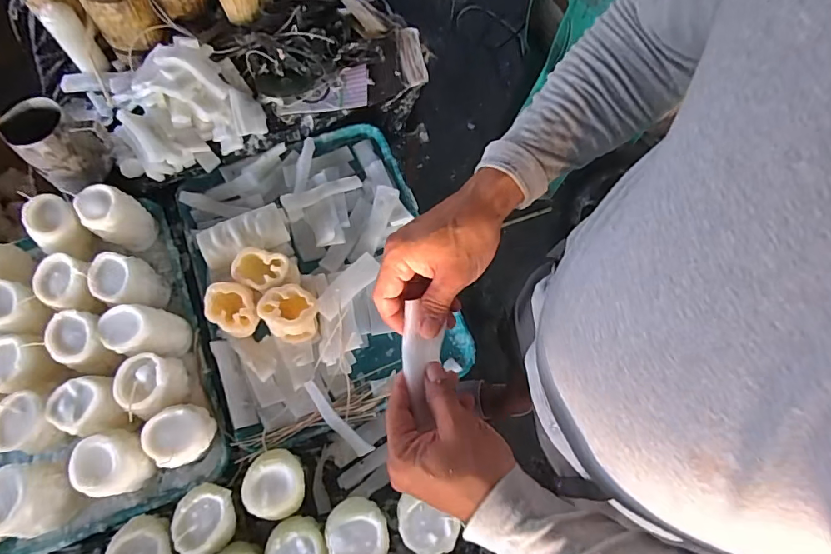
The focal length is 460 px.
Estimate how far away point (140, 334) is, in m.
0.583
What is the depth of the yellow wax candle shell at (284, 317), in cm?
61.2
